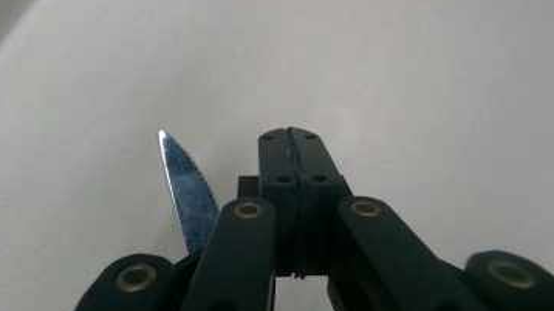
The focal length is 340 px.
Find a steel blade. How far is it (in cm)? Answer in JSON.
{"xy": [195, 206], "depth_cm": 12.4}
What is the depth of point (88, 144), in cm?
12.4
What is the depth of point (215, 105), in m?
0.132
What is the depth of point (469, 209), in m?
0.139
